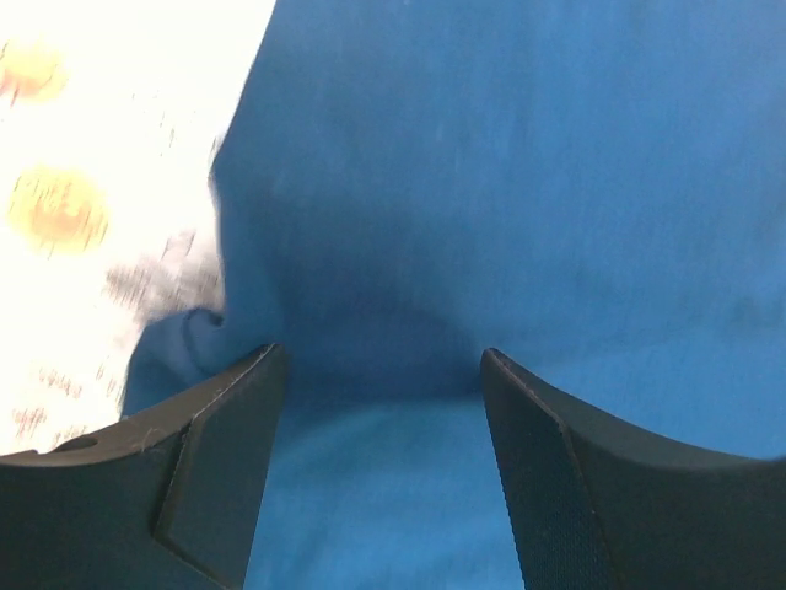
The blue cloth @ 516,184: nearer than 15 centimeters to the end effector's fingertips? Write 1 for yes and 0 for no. 1
